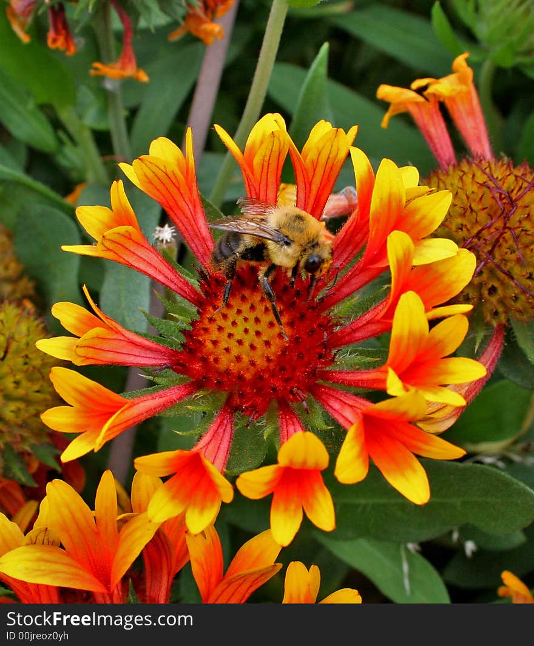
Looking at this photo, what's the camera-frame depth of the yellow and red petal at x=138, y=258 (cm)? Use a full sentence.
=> The yellow and red petal at x=138, y=258 lies at roughly 14.3 centimetres from the camera.
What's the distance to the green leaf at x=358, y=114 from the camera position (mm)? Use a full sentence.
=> The camera is separated from the green leaf at x=358, y=114 by 193 millimetres.
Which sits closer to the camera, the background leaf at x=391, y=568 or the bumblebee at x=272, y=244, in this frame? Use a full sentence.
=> Depth-wise, of the background leaf at x=391, y=568 and the bumblebee at x=272, y=244, the nearer is the bumblebee.
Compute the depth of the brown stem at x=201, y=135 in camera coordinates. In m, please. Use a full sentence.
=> Along the camera's viewing axis, the brown stem at x=201, y=135 is 0.184 metres out.
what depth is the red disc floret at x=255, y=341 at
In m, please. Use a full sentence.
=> Along the camera's viewing axis, the red disc floret at x=255, y=341 is 0.141 metres out.
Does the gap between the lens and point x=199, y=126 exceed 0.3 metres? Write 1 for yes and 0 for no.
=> 0
